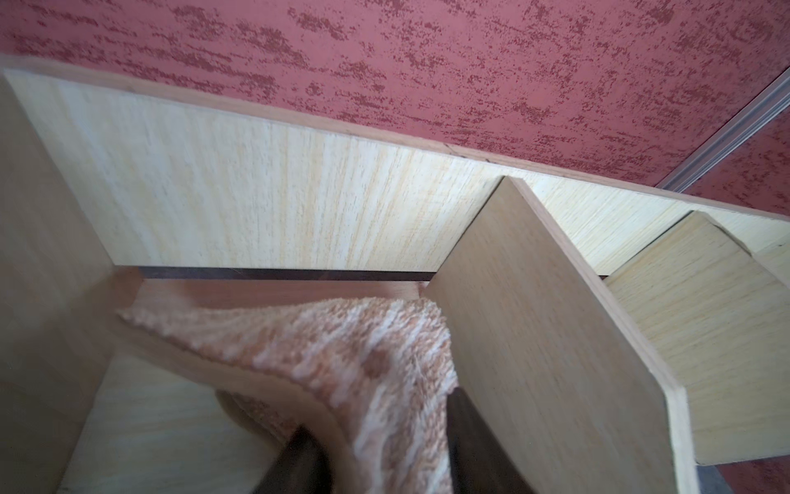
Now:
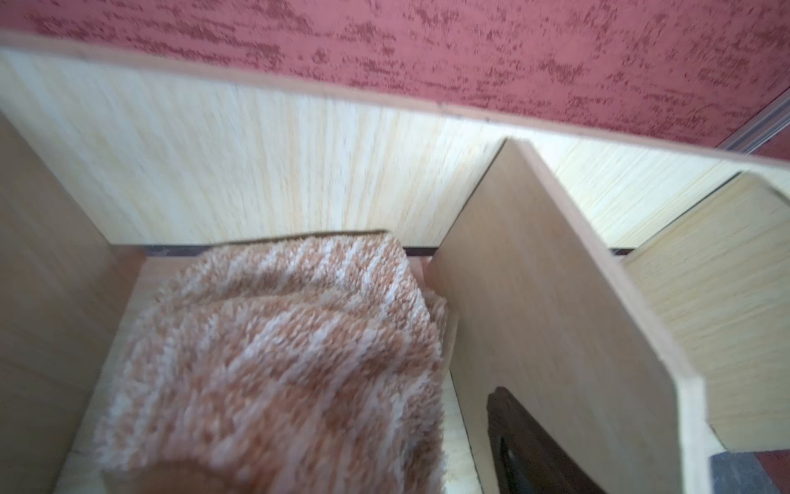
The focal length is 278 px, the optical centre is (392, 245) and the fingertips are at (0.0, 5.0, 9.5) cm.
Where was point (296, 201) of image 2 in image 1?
[309, 226]
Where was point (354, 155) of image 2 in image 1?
[369, 186]
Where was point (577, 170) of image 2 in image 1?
[562, 205]
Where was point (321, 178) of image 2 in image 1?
[336, 206]
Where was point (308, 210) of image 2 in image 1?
[319, 235]
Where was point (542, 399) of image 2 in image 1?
[544, 415]
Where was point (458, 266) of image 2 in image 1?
[456, 290]
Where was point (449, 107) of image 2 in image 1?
[455, 148]
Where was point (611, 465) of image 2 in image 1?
[613, 472]
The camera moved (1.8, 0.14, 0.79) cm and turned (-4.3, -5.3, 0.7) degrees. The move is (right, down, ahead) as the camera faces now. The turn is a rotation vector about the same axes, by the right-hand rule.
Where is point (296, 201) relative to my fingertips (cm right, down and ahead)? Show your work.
In image 1: (309, 226)
Lens distortion: small
Without the rotation = (309, 226) rotated by (4.3, 5.3, -0.7) degrees = (335, 206)
Parallax in x = 335 - 296 = 39 px
Pixels from centre = 335 - 392 = -57 px
Depth = (focal length × move right - pixels from centre × move ahead) / parallax = (278 × 1.8 - (-57) × 0.79) / 39 = (500.4 - (-45.03)) / 39 = 545.43 / 39 = 14.0 cm
Right of the camera = (x - centre x) × depth / focal length = (296 - 392) × 14.0 / 278 = -4.8 cm
Down from the camera = (y - centre y) × depth / focal length = (201 - 245) × 14.0 / 278 = -2.2 cm
From the fingertips = (right, down, depth) - fingertips = (-4.8, -2.2, 14.0) - (0.0, 5.0, 9.5) = (-4.8, -7.2, 4.5) cm
Would closing now pinch that exact spot? no
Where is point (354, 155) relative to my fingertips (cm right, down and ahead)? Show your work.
In image 1: (369, 186)
Lens distortion: small
Without the rotation = (369, 186) rotated by (4.3, 5.3, -0.7) degrees = (394, 164)
Parallax in x = 394 - 354 = 40 px
Pixels from centre = 394 - 392 = 2 px
Depth = (focal length × move right - pixels from centre × move ahead) / parallax = (278 × 1.8 - 2 × 0.79) / 40 = (500.4 - 1.58) / 40 = 498.82 / 40 = 12.5 cm
Right of the camera ≈ -1.7 cm
Down from the camera ≈ -3.8 cm
From the fingertips = (right, down, depth) - fingertips = (-1.7, -3.8, 12.5) - (0.0, 5.0, 9.5) = (-1.7, -8.8, 3.0) cm
Would closing now pinch that exact spot? no
